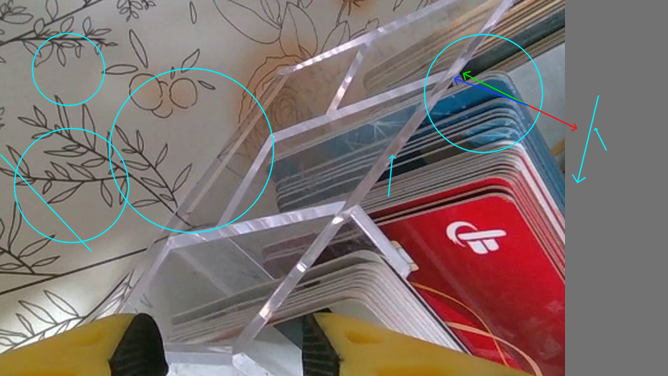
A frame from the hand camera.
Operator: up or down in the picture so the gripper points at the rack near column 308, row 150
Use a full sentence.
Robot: Per the wrist feed, pointing the jaws at the rack near column 308, row 150 needs a move up.
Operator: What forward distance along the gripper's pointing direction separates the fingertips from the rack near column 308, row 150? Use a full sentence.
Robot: Along where the gripper points, the separation between its tips and the rack near column 308, row 150 is 31 mm.
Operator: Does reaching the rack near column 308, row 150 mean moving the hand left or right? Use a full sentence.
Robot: The rack near column 308, row 150 lies to the gripper's right.
